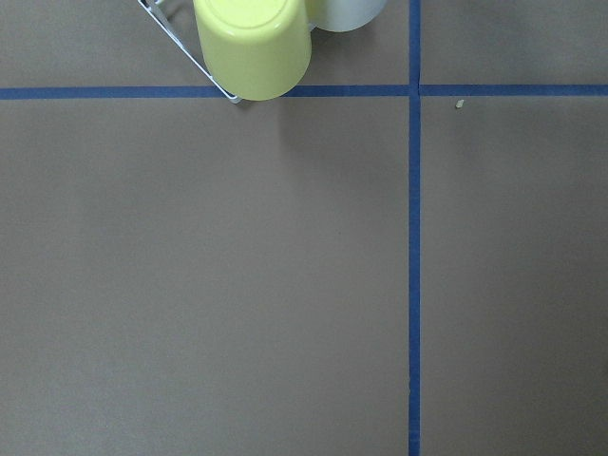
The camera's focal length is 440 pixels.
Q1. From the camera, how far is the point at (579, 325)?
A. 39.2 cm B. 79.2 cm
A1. A

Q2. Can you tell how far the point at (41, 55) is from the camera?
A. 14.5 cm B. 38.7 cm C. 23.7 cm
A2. B

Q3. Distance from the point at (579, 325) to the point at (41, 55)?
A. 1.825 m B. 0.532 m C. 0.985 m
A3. B

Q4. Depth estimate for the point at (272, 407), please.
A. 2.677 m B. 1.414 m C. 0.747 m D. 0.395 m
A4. D

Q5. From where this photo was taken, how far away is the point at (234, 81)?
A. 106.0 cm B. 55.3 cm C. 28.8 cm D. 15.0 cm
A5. C

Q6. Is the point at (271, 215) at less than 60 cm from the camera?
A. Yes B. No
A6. A

